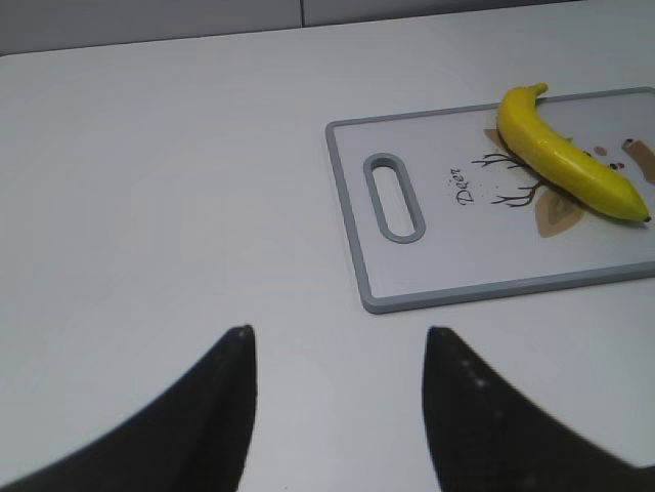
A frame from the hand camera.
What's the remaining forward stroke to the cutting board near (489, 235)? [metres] ~0.295 metres
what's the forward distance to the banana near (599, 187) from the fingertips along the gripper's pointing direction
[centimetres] ~29.9 centimetres
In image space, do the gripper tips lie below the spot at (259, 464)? No
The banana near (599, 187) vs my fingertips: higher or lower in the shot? Higher
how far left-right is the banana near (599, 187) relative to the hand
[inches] 8.5 inches right
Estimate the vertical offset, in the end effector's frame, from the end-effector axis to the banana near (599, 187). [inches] 1.5 inches down
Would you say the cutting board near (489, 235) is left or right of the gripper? Right
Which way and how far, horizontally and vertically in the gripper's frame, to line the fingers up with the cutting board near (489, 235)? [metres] 0.130 metres right, 0.080 metres down
